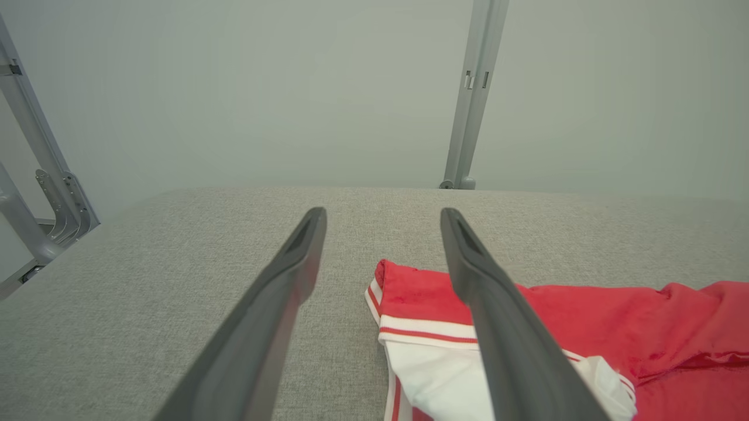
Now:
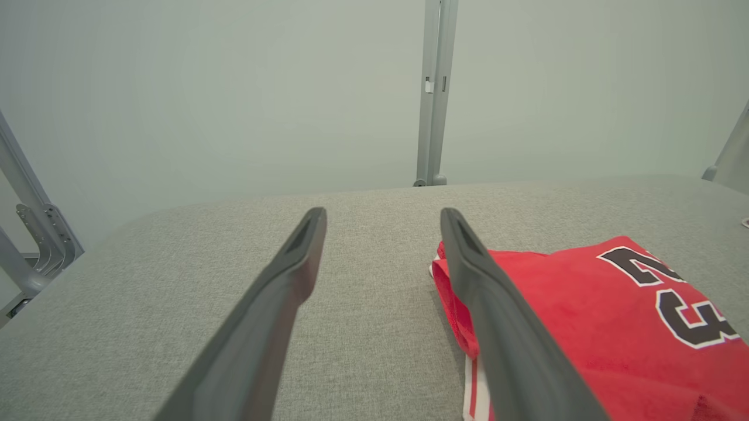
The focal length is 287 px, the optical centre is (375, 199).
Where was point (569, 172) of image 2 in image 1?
[608, 186]
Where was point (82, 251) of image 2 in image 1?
[97, 223]
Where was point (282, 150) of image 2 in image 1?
[307, 137]
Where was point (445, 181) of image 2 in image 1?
[473, 184]
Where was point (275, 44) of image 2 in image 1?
[309, 23]
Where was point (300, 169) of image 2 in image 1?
[323, 158]
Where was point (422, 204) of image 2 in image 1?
[460, 210]
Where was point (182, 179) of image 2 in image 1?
[201, 159]
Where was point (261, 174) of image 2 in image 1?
[283, 160]
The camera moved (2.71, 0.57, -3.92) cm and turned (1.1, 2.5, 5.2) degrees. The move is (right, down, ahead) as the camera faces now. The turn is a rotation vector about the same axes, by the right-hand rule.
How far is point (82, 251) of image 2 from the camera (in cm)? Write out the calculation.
Match in image 1: (97, 223)
Lens distortion: too large to triangulate
Depth by eye ≈ 76.4 cm
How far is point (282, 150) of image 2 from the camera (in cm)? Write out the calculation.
Match in image 1: (307, 137)
Lens distortion: small
Corrected for the turn = (307, 137) rotated by (-1.1, -2.5, -5.2) degrees = (289, 149)
Disparity in x = 289 - 282 = 7 px, too small to triangulate
Depth by eye ≈ 71.7 cm
